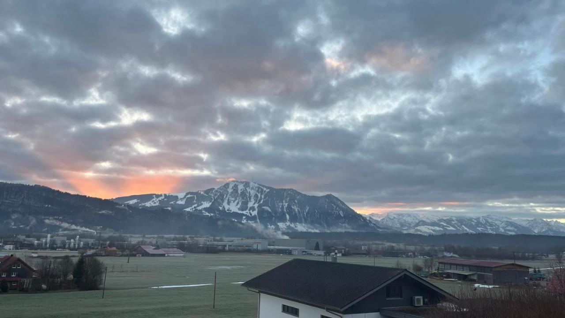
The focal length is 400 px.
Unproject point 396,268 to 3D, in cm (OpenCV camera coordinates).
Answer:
(795, 764, 2775)

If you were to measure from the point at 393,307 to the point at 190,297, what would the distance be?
35844 millimetres

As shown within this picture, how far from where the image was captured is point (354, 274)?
93.8 feet

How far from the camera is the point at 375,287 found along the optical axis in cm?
2542

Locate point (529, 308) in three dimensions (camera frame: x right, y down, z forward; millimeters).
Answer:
(12022, 7308, 19422)

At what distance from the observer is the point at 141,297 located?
53781 mm

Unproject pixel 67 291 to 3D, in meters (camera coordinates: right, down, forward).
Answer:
(-33.04, 20.41, 61.28)

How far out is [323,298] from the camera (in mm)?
26281

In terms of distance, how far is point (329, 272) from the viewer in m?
30.6

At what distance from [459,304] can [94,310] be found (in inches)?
1481

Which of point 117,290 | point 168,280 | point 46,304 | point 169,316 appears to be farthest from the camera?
point 168,280

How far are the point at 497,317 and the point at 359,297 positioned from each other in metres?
7.87

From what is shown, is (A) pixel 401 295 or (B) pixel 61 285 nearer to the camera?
(A) pixel 401 295

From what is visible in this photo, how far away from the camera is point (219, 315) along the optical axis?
134 feet

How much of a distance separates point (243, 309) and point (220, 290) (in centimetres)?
1847

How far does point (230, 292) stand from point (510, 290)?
145 feet

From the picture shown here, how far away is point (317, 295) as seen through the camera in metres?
27.1

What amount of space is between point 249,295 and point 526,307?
44035 millimetres

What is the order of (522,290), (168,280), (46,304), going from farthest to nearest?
(168,280), (46,304), (522,290)

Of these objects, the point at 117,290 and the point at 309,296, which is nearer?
the point at 309,296

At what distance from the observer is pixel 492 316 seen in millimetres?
19672

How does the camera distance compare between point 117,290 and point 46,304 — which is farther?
point 117,290

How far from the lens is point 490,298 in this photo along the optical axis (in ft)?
74.9
